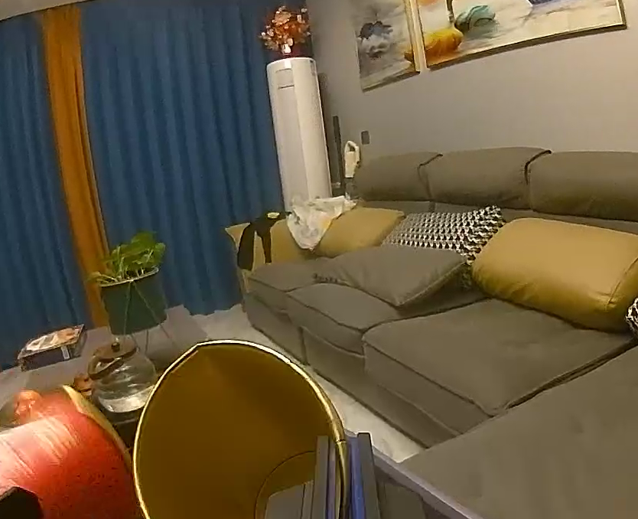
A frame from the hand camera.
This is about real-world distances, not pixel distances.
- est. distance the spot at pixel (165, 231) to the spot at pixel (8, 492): 3.32 m
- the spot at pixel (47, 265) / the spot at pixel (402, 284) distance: 2.51 m
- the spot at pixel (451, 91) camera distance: 2.32 m
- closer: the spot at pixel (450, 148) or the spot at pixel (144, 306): the spot at pixel (144, 306)
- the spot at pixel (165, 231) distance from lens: 3.27 m
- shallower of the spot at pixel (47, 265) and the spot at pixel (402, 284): the spot at pixel (402, 284)
